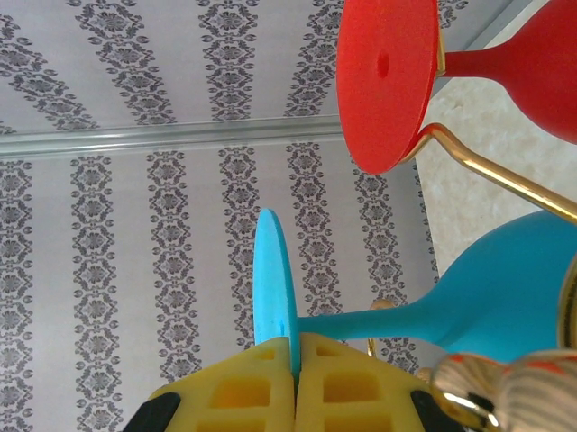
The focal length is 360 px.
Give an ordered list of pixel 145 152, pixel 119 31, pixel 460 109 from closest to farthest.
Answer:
pixel 119 31, pixel 460 109, pixel 145 152

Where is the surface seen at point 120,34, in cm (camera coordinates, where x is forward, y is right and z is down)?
(42.7, -20.5, -22.6)

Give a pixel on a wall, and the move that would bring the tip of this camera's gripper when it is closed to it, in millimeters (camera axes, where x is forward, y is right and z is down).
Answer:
(135, 225), offset (555, -281, -25)

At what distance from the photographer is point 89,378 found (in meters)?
0.591

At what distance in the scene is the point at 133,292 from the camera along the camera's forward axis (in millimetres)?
627

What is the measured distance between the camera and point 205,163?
2.261 ft

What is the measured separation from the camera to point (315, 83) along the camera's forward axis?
0.591 metres

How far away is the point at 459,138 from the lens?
0.544 meters

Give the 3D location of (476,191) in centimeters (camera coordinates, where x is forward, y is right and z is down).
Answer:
(52.0, 27.7, -4.2)

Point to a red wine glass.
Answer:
(388,81)

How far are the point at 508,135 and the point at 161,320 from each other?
60.8 centimetres

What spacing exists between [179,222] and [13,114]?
12.23 inches

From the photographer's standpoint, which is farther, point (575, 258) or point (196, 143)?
point (196, 143)

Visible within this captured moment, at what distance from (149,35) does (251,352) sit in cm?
46.9

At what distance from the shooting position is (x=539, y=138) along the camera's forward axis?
406 mm

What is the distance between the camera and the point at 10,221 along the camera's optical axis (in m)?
0.616

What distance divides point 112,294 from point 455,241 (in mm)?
595

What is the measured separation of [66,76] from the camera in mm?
489

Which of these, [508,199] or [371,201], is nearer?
[508,199]
